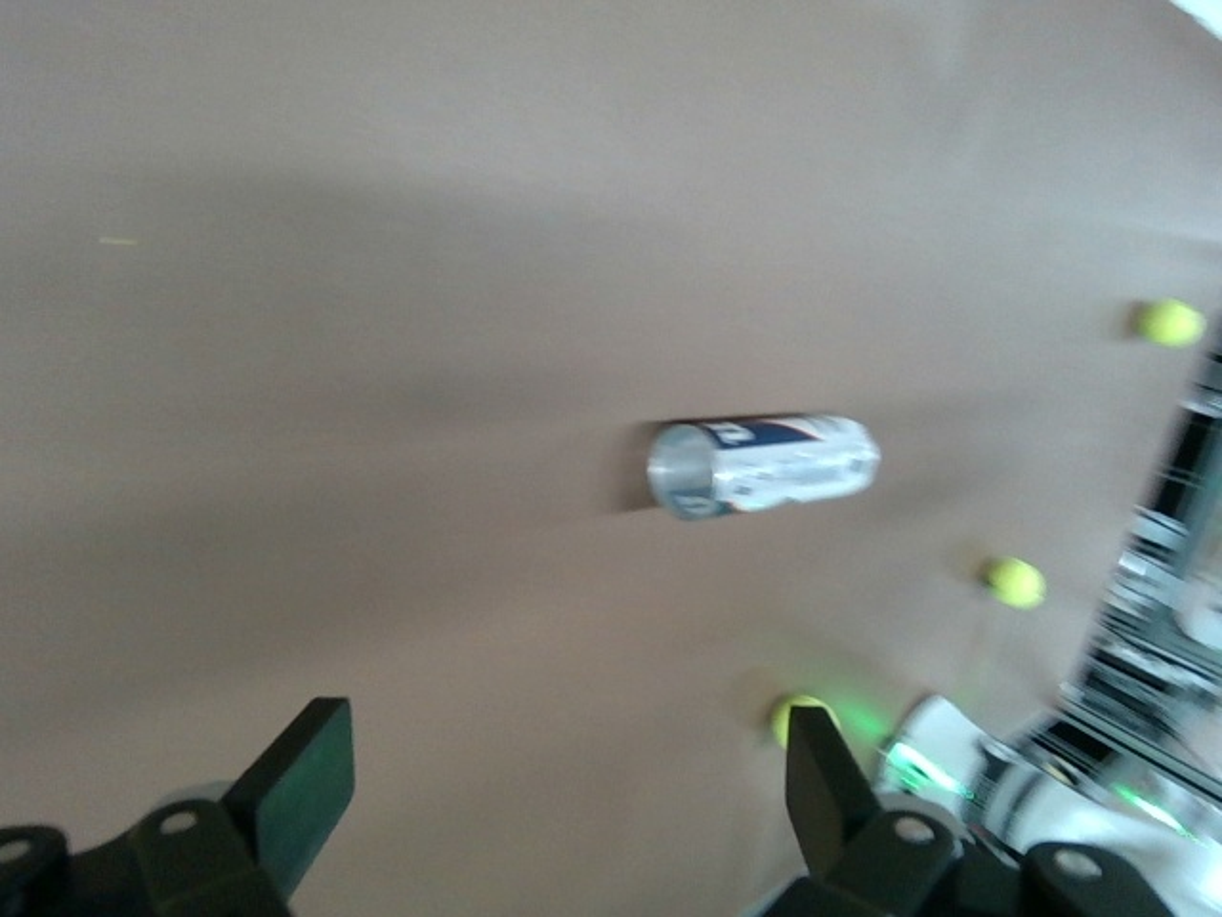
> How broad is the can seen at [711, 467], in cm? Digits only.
7.3
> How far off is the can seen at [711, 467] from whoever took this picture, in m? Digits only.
0.561
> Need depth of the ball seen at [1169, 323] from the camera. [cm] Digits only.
108.4
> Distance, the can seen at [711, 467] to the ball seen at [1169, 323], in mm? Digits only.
935
